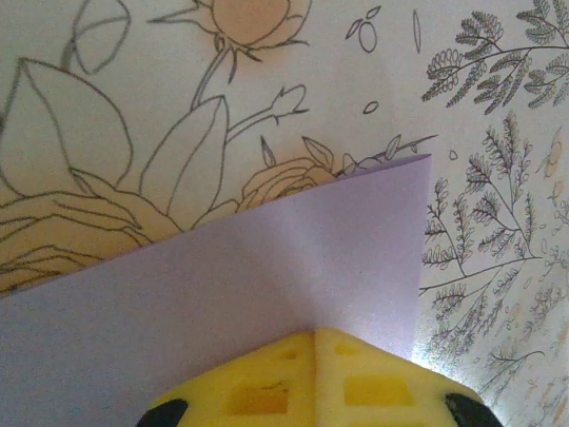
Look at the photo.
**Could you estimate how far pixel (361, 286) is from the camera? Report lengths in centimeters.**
9.7 cm

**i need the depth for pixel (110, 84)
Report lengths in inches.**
2.1 in

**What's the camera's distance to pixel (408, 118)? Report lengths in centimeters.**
9.0 cm

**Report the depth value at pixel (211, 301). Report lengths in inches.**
2.9 in

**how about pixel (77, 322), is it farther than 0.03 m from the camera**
yes

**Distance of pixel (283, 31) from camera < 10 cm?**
yes

